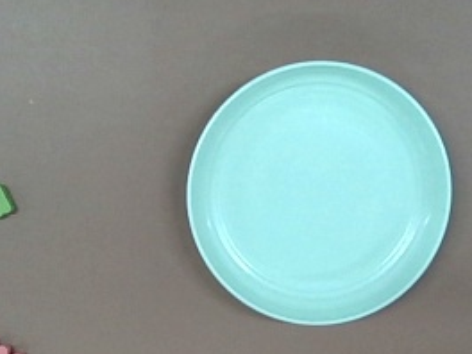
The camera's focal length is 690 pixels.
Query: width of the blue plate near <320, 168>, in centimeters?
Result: 19.7
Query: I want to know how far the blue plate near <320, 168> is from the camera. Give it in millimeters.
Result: 536
